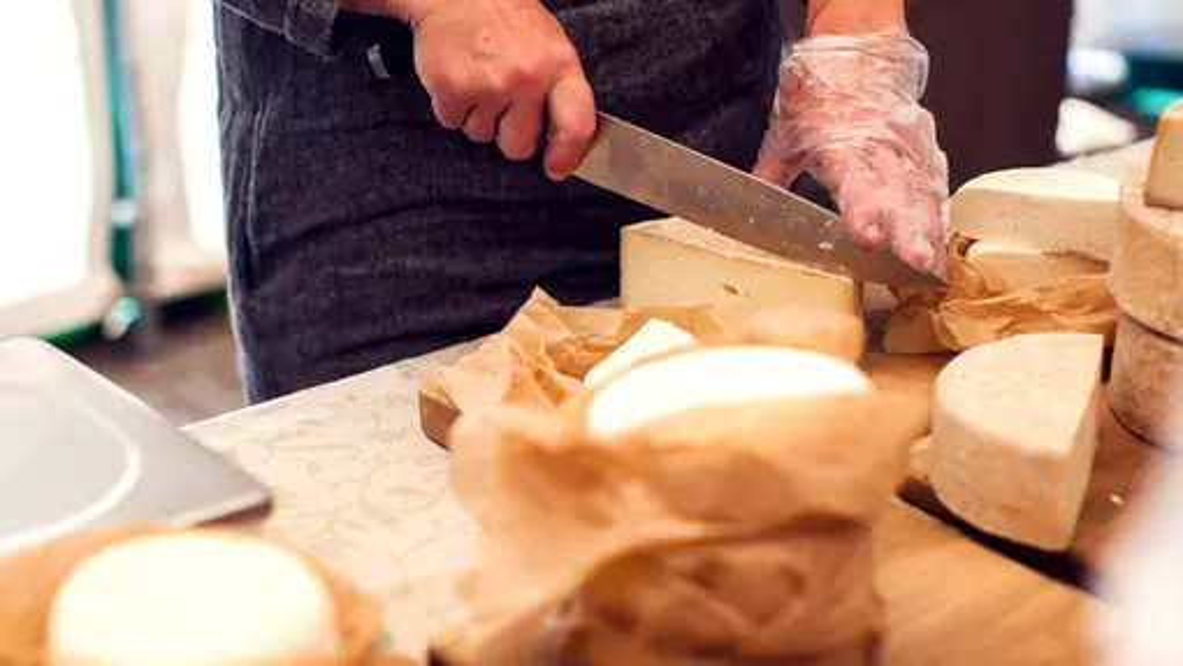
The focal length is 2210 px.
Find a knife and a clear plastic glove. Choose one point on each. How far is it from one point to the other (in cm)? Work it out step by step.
Knife: pixel (704, 193), depth ≈ 129.2 cm
Clear plastic glove: pixel (864, 140), depth ≈ 137.0 cm
Offset across the image ≈ 11.0 cm
Depth offset = 137.0 − 129.2 = 7.8 cm
Distance = √(offset across the image² + depth offset²) = √(11.0² + 7.8²) = 13.5 cm
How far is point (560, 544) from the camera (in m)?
0.94
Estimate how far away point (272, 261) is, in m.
1.43
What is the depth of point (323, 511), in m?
1.15
